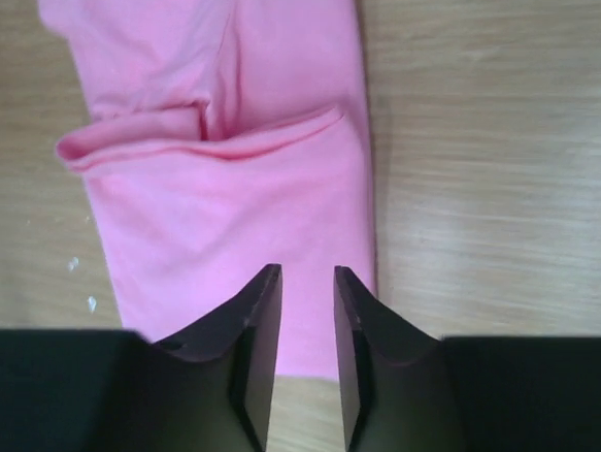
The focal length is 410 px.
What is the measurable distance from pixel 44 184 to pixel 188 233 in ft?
0.523

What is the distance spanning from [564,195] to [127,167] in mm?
275

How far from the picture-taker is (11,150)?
36.4 centimetres

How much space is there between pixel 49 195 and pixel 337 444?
330mm

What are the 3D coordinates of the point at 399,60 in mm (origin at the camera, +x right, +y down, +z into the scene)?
(55, -92, 221)

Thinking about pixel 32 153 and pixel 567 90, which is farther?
pixel 32 153

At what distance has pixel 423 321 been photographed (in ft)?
0.874

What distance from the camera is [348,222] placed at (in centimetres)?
25.0

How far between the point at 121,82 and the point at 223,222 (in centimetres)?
12.2

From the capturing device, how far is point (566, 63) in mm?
192

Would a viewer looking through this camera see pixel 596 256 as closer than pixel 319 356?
Yes

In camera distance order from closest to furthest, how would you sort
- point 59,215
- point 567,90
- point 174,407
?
point 174,407, point 567,90, point 59,215

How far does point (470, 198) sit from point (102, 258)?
0.310 meters

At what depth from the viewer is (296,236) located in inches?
10.60

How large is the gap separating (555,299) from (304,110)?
7.21 inches

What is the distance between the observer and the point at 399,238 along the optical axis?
254 mm

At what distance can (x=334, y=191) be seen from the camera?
241 mm

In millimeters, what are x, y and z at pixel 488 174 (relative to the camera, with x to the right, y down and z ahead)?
(105, -29, 222)

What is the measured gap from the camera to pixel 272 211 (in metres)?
0.268

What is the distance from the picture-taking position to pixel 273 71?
0.791ft

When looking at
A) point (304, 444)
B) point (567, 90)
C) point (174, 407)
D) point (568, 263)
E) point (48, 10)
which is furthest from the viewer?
point (304, 444)

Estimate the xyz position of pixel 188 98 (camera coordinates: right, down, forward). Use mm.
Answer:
(-73, -82, 262)

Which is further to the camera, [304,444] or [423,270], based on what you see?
[304,444]
